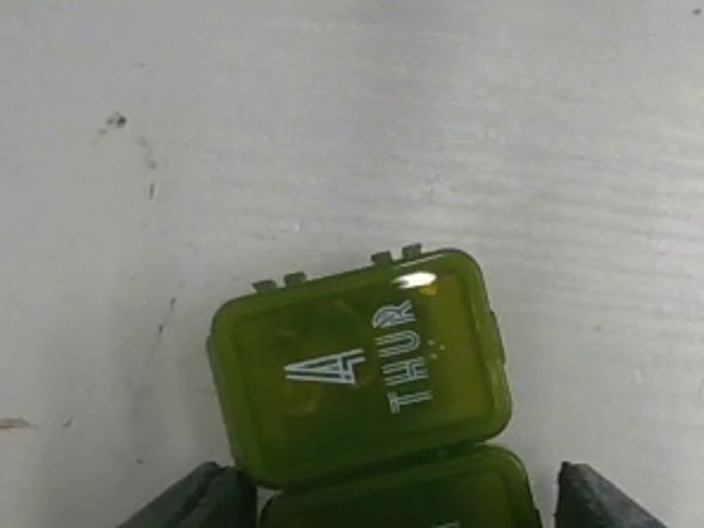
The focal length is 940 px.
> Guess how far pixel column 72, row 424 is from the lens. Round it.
About 0.16m.
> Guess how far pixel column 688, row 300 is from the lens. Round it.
About 0.16m.
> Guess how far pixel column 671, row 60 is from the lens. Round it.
About 0.16m.
